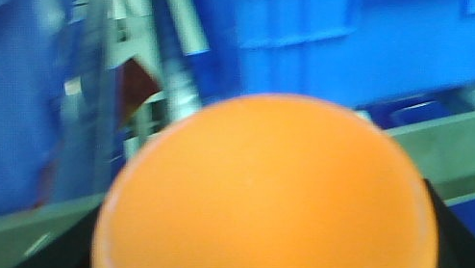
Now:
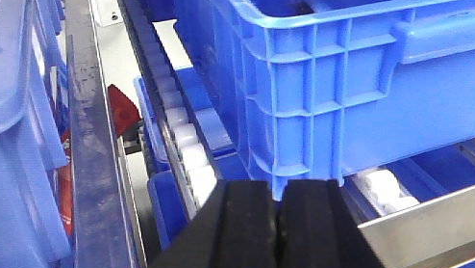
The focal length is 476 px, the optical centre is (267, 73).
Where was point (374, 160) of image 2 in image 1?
[347, 99]
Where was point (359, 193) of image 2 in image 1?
hidden
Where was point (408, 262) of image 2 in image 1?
hidden
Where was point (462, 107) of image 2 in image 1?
[437, 52]
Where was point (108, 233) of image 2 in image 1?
[89, 144]
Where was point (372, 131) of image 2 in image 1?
[342, 68]
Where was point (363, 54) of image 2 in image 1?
out of view
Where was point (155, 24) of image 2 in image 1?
out of view
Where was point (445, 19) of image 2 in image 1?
out of view
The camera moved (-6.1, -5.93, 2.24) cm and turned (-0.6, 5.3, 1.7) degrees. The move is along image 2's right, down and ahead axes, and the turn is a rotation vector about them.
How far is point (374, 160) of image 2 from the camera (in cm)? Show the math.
Match in image 1: (347, 99)
Lens distortion: small
With the camera's turn undone = (347, 99) rotated by (0.6, -5.3, -1.7) degrees = (303, 92)
Shift in x = 303 - 374 = -71 px
Pixels from centre = 303 - 267 = 36 px
Depth = (focal length × move right - pixels from centre × move ahead) / shift = (476 × (-6.1) - 36 × 2.24) / (-71) = (-2903.6 - 80.64) / (-71) = -2984.24 / (-71) = 42.0 cm
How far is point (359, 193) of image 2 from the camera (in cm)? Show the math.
Match in image 1: hidden, so can't triangulate
Depth ≈ 44.0 cm
